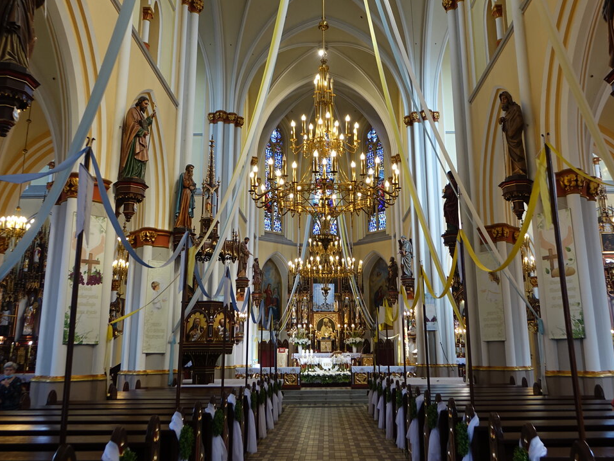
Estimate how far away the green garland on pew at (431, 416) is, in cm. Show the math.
Edges: (432, 402), (432, 429)
Real size ≈ 28.1 cm
Size in the image = 429 − 402 = 27 px
Focal length ≈ 580 px
Depth = focal length × real size ÷ size in the image = 580 × 28.1 ÷ 27 = 603.6 cm
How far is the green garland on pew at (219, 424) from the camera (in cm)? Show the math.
Edges: (219, 408), (217, 436)
Real size ≈ 28.0 cm
Size in the image = √((219 − 217)² + (436 − 408)²) = 28 px
Depth = focal length × real size ÷ size in the image = 580 × 28.0 ÷ 28 = 580.0 cm
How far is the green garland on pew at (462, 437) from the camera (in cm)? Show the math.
Edges: (460, 421), (463, 456)
Real size ≈ 29.2 cm
Size in the image = √((463 − 460)² + (456 − 421)²) = 35 px
Depth = focal length × real size ÷ size in the image = 580 × 29.2 ÷ 35 = 483.9 cm
